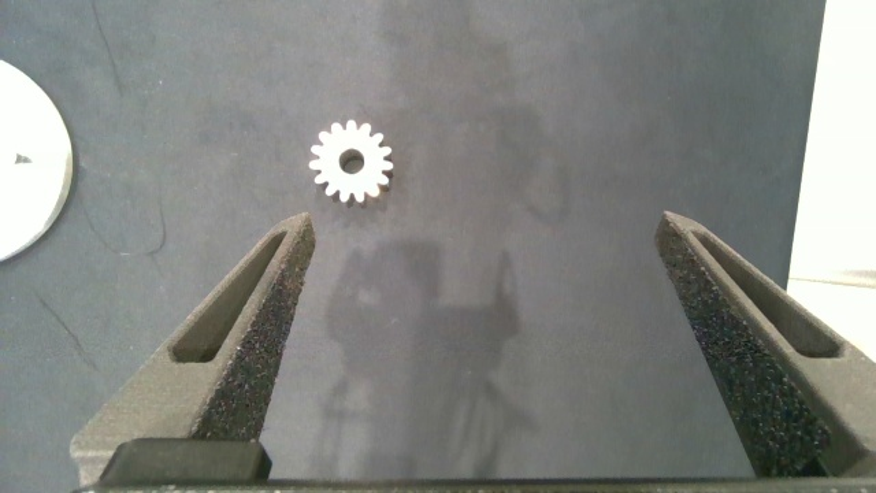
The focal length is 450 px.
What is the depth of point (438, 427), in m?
0.315
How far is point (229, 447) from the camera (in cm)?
6.3
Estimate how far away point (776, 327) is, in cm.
8.8
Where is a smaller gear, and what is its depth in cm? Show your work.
Location: (351, 163)
Edge pixels: (311, 161), (390, 161)
Size in the image = 390 − 311 = 79 px
Actual size ≈ 4.8 cm
Distance from the camera = focal length × actual size ÷ size in the image = 450 × 4.8 ÷ 79 = 27.3 cm
